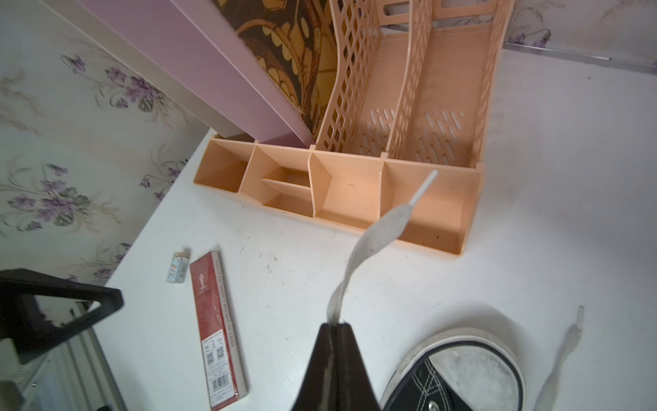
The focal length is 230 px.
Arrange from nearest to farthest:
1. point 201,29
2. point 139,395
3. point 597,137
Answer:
point 201,29 < point 597,137 < point 139,395

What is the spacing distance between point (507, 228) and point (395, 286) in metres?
0.134

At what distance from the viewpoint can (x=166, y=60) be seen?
187 millimetres

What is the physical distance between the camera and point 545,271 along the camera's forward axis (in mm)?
227

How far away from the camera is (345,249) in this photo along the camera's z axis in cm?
30.3

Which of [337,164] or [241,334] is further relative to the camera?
[241,334]

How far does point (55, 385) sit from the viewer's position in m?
0.413

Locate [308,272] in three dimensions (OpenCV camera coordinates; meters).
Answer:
(-0.029, 0.086, 0.312)

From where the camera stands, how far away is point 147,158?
0.459 metres

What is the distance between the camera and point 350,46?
11.29 inches

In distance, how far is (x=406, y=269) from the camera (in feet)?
0.886

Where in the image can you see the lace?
(376,231)

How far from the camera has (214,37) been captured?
16.4cm

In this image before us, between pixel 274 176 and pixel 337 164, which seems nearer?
pixel 337 164

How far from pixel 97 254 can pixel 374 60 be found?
0.628 meters

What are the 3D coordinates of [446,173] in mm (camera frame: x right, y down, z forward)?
(104, -25, 205)

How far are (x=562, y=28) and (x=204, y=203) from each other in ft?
1.863

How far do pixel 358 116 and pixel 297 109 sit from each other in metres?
0.126
